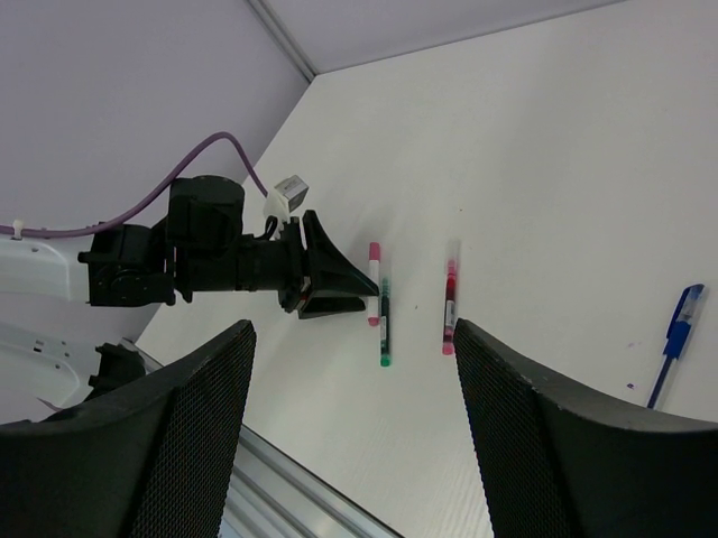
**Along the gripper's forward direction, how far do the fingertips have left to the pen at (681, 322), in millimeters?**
106 mm

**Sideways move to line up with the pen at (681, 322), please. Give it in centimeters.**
right: 25.5 cm

